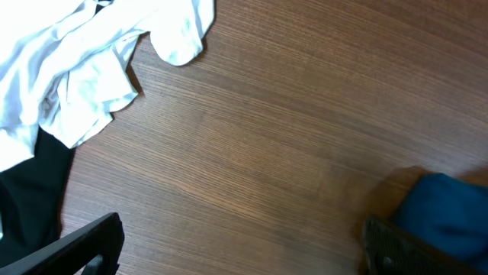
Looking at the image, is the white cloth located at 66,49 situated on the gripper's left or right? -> Pretty sure it's left.
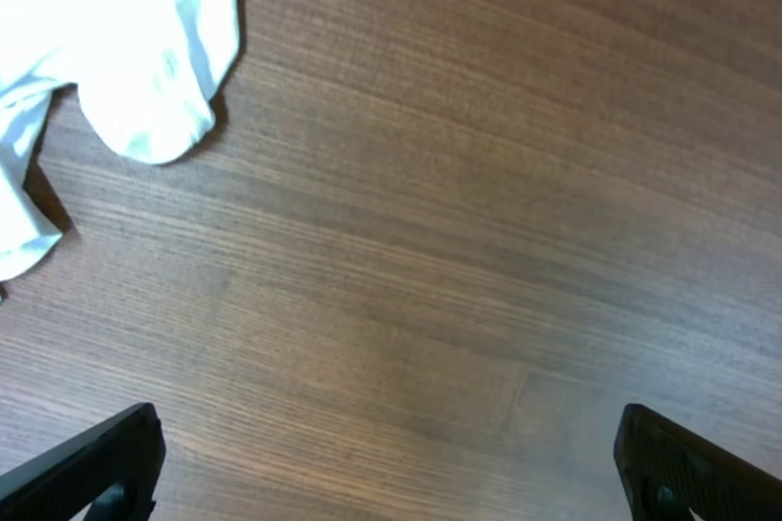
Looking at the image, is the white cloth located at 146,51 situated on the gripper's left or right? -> Pretty sure it's left.
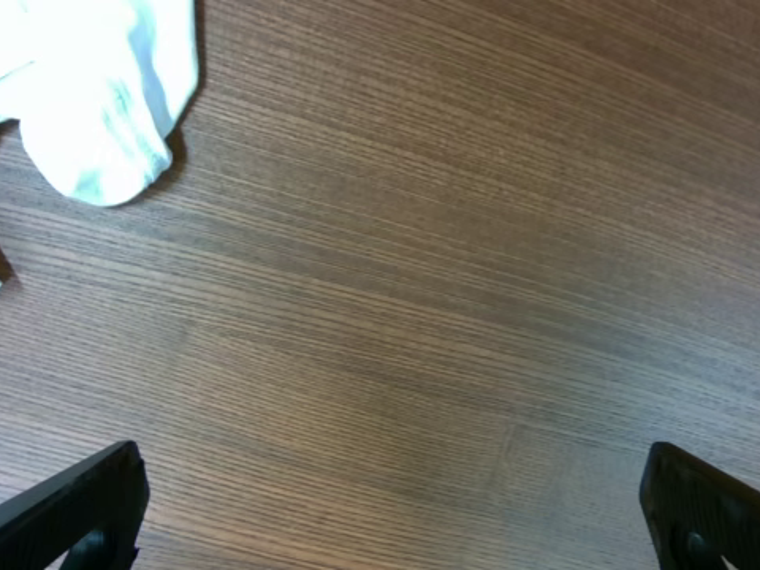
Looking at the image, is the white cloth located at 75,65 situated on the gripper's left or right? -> Pretty sure it's left.
